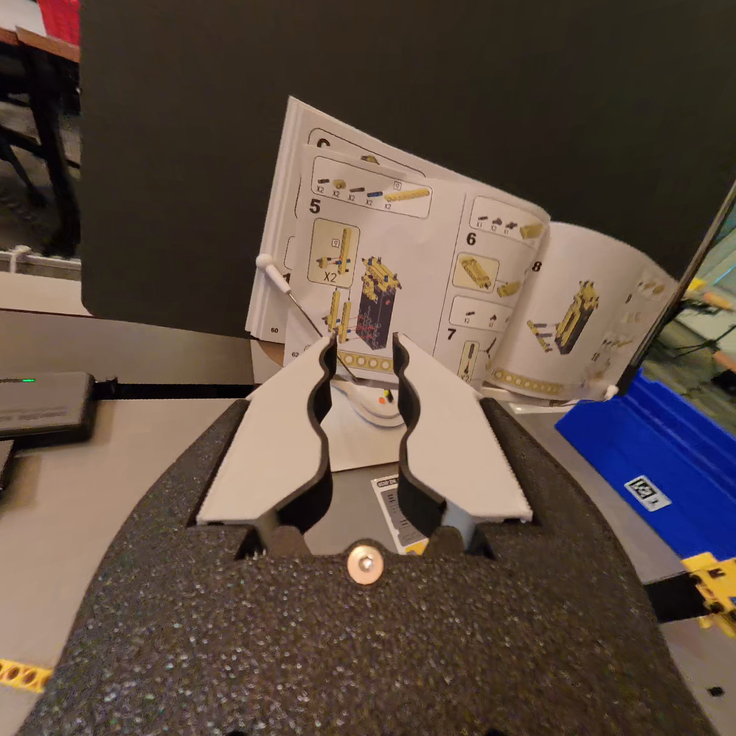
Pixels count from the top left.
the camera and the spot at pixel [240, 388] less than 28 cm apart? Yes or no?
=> no
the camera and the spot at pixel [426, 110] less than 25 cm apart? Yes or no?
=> yes
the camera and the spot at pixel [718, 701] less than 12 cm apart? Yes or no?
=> no
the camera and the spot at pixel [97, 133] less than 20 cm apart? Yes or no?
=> yes
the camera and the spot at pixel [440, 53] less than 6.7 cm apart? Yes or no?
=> no
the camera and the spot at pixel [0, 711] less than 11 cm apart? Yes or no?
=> no
